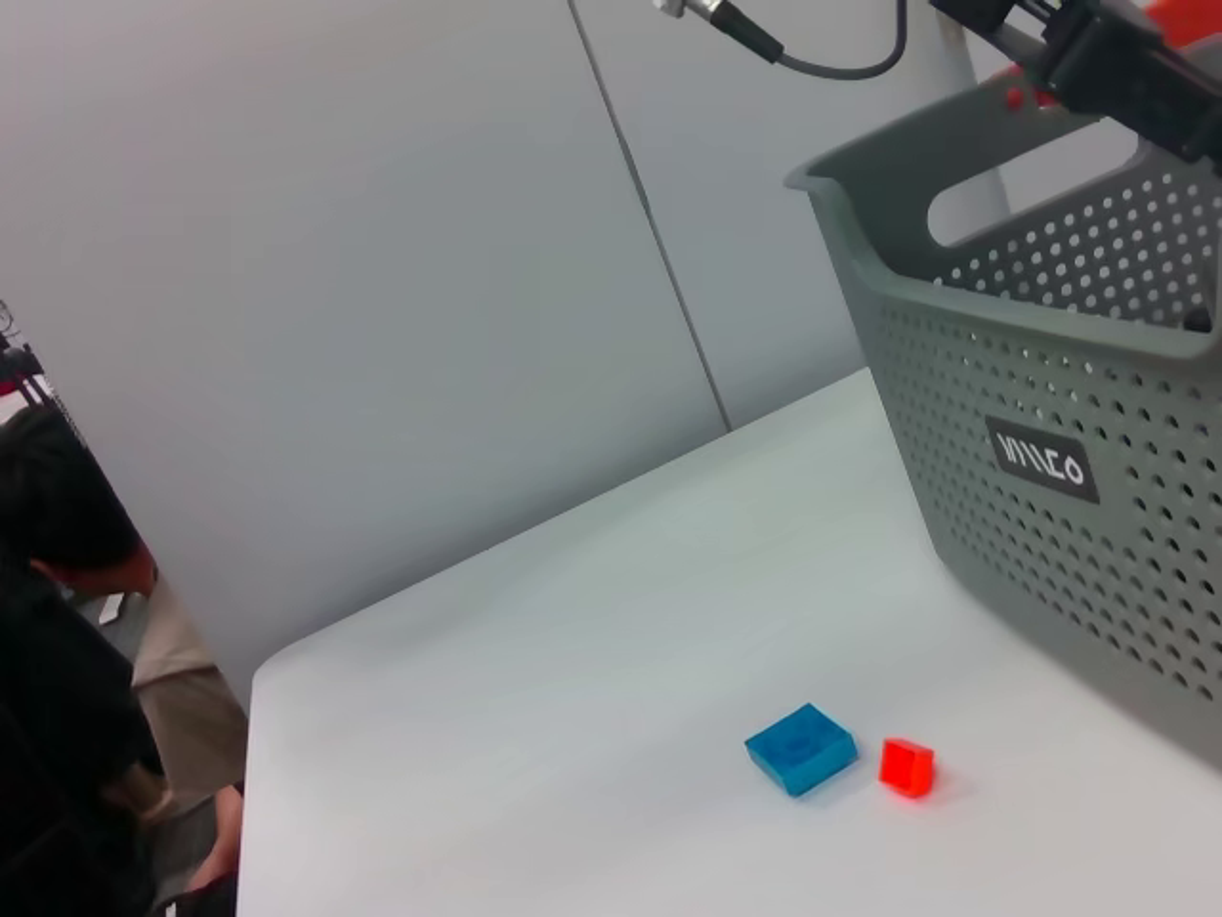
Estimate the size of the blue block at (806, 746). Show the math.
Physical size ~ 3.3 cm
Opposite edges: (767, 772), (838, 727)
Apparent size = sqrt((838 - 767)**2 + (772 - 727)**2) = 84 px
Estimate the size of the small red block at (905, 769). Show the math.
Physical size ~ 1.9 cm
Opposite edges: (898, 792), (915, 743)
Apparent size = sqrt((915 - 898)**2 + (792 - 743)**2) = 52 px
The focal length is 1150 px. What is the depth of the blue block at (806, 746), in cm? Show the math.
Depth = focal length * physical size / apparent size = 1150 * 3.3 / 84 = 45.2 cm
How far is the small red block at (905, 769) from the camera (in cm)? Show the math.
Depth = focal length * physical size / apparent size = 1150 * 1.9 / 52 = 42.0 cm
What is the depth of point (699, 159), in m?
0.81
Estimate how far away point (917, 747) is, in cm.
41.9
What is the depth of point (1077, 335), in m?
0.32
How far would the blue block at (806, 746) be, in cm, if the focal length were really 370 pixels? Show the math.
Depth = focal length * physical size / apparent size = 370 * 3.3 / 84 = 14.5 cm
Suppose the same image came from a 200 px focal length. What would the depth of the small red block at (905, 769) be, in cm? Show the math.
Depth = focal length * physical size / apparent size = 200 * 1.9 / 52 = 7.3 cm
